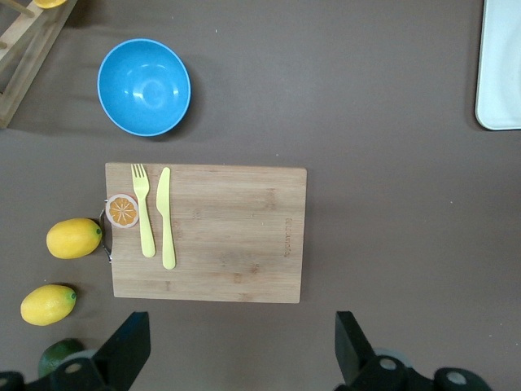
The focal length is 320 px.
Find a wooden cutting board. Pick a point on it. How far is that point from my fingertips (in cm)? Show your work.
Where the fingertips would meet: at (243, 318), depth ≈ 16.4 cm
Wooden cutting board: at (238, 216), depth ≈ 53.4 cm
Ahead = object depth − fingertip depth = 53.4 − 16.4 = 37.0 cm
Right of the fingertips ≈ -3.2 cm
Down from the fingertips ≈ -3.3 cm
Distance = √(ahead² + right² + down²) = √(37.0² + (-3.2)² + (-3.3)²) = 37.3 cm
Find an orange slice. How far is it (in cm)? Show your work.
Position in the image: (122, 213)
Opposite edges: (121, 194), (121, 227)
Size in the image = 227 − 194 = 33 px
True size ≈ 5.8 cm
Depth = focal length × true size / size in the image = 320 × 5.8 / 33 = 56.2 cm
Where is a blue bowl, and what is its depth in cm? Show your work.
Position in the image: (143, 81)
Opposite edges: (144, 39), (144, 135)
Size in the image = 135 − 39 = 96 px
True size ≈ 13.6 cm
Depth = focal length × true size / size in the image = 320 × 13.6 / 96 = 45.3 cm
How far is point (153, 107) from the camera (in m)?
0.503
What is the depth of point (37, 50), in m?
0.485
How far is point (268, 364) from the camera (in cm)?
59.9
